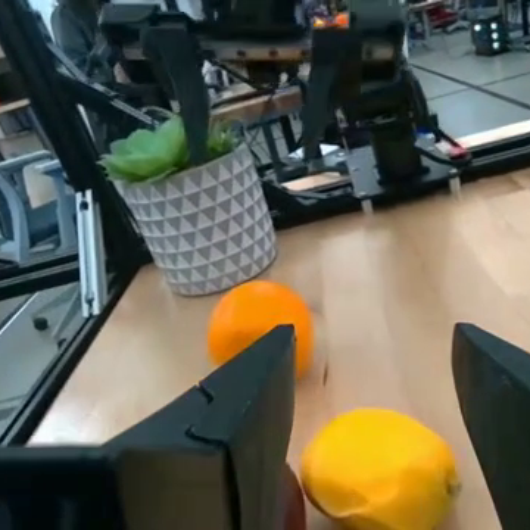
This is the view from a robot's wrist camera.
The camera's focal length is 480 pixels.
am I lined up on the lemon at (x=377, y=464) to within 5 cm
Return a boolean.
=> false
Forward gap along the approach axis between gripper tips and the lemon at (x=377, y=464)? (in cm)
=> That'd be 6.6 cm.
